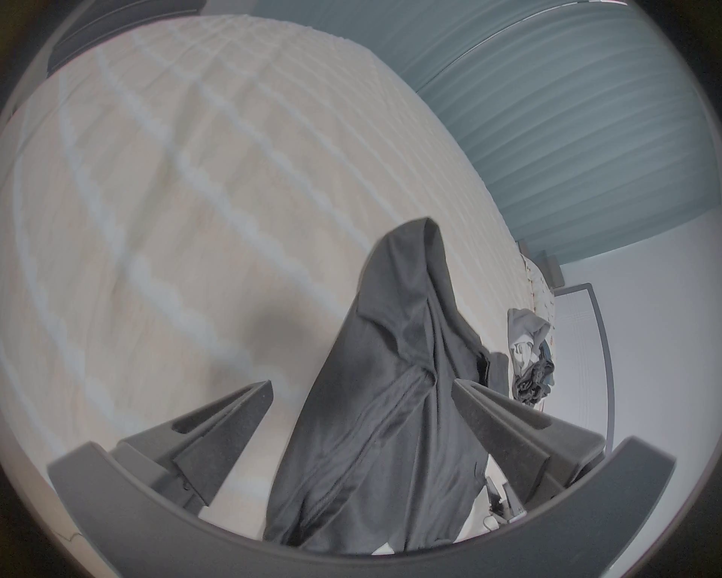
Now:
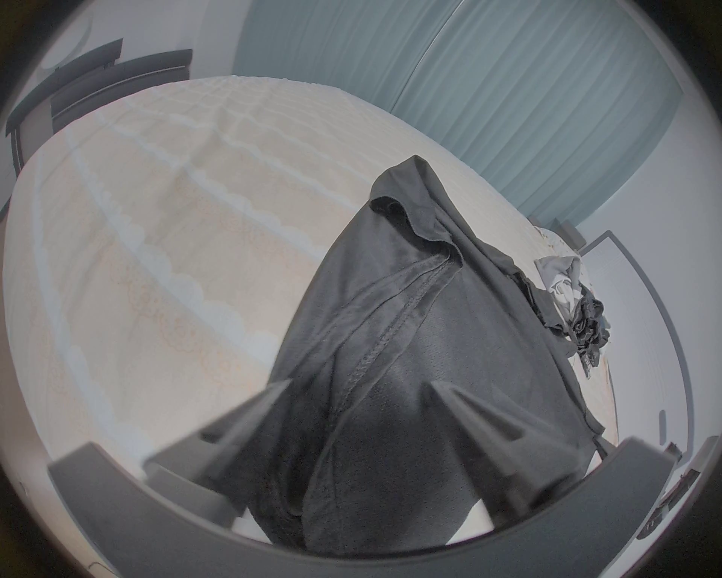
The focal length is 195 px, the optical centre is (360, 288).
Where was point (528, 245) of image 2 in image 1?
[509, 288]
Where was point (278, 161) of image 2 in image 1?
[251, 222]
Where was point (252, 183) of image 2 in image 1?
[212, 284]
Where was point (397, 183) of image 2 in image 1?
[398, 269]
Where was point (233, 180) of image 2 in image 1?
[187, 279]
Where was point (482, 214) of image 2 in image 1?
[477, 263]
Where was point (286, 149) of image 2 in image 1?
[267, 190]
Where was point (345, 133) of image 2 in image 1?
[357, 139]
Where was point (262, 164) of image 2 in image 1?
[228, 233]
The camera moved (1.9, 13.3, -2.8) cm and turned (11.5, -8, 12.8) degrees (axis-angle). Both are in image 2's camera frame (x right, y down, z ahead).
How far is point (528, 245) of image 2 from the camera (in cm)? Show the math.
Same point in image 1: (509, 288)
Lens distortion: too large to triangulate
Depth ≈ 54.0 cm
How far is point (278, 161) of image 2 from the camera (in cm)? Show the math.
Same point in image 1: (251, 222)
Lens distortion: too large to triangulate
Depth ≈ 17.9 cm
